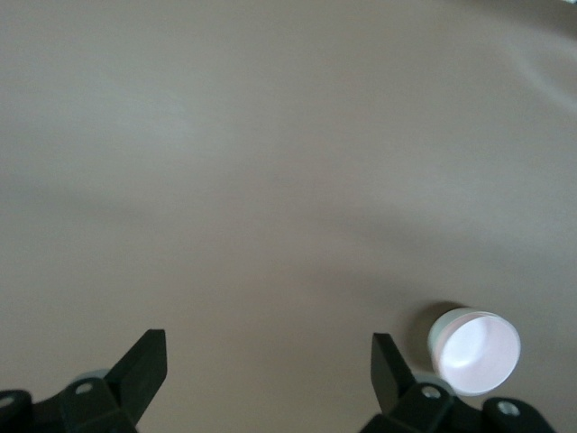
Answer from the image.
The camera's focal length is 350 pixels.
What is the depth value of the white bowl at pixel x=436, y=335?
51.1 centimeters.
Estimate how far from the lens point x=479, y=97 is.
49.6 centimeters.
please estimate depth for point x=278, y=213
51.1 centimeters.
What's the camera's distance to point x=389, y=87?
49.1 centimeters.
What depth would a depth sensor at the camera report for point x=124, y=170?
49.6 centimeters.
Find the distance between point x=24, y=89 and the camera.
47.7 centimeters.
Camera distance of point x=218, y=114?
48.9 centimeters.
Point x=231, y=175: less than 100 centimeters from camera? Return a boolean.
True
